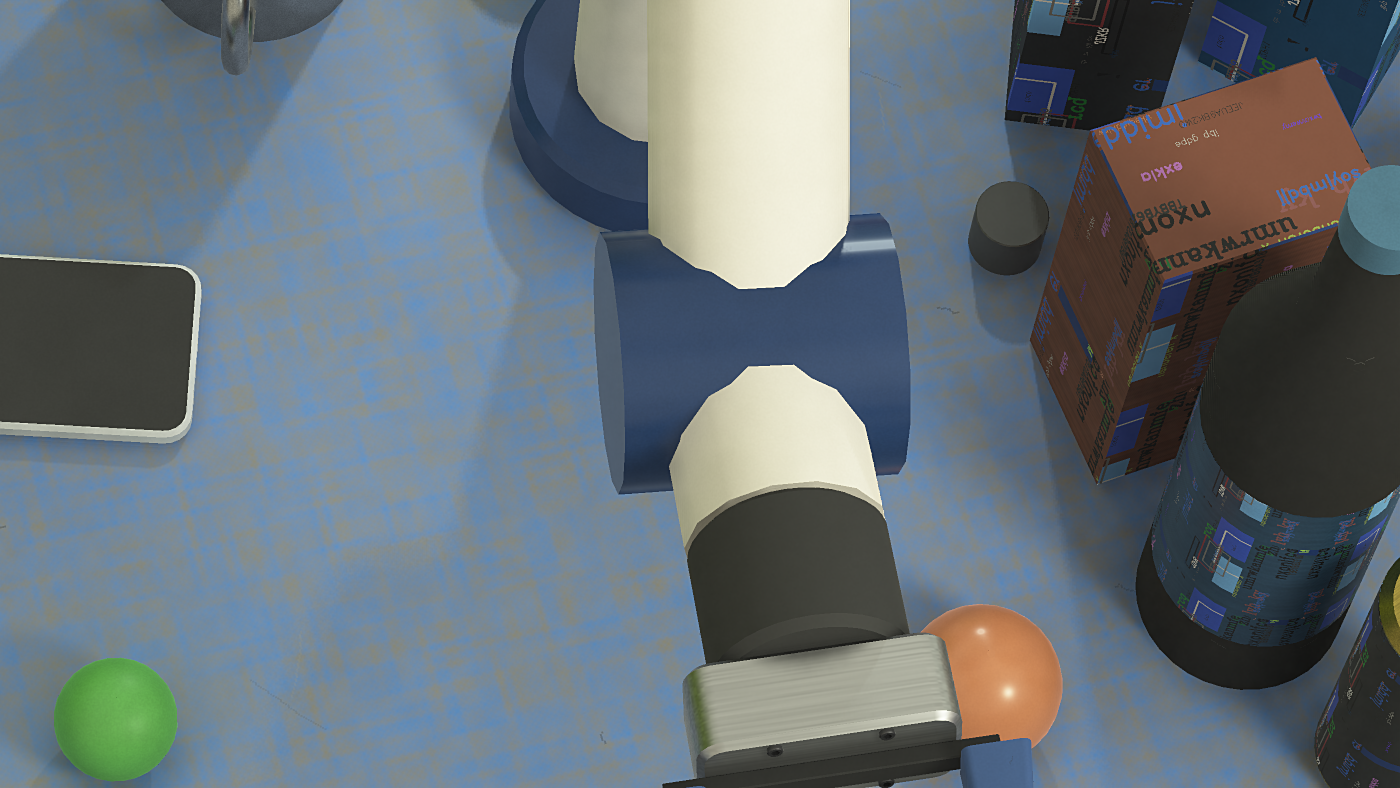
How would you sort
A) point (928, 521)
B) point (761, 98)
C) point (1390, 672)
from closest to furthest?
point (761, 98), point (1390, 672), point (928, 521)

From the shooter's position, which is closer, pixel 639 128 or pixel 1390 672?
pixel 1390 672

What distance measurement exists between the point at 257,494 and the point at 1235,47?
0.403m

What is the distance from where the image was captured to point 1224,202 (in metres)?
1.868

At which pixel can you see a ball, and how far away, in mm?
(115, 719), 1889 mm

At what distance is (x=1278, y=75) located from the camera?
1.891m

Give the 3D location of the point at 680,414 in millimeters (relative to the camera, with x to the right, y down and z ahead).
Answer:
(-6, 6, 1702)

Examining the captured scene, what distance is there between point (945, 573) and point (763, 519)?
318 mm

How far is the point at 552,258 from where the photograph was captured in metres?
2.024

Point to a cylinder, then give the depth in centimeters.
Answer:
(1008, 228), 201.7 centimeters

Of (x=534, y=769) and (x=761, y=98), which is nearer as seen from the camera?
(x=761, y=98)

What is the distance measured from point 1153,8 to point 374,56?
29.5 centimetres

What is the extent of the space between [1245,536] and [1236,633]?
0.075 m

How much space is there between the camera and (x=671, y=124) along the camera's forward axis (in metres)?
1.709

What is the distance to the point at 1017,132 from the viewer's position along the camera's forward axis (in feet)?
6.763

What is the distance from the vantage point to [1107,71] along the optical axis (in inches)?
79.60

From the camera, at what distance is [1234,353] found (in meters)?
1.808

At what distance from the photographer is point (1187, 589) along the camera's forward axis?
1.922m

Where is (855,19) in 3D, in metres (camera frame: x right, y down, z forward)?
(0.059, -0.141, 2.077)
